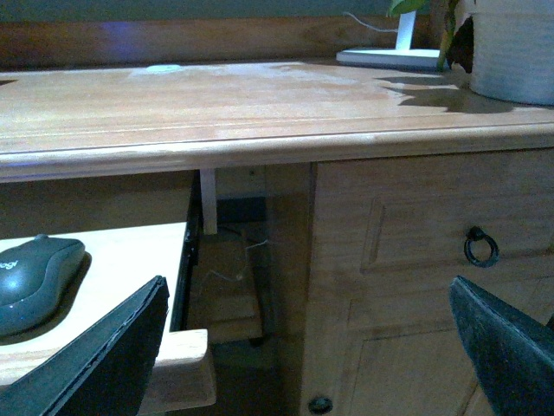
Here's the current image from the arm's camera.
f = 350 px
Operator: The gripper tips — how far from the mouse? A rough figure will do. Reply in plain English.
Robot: 21 cm, roughly.
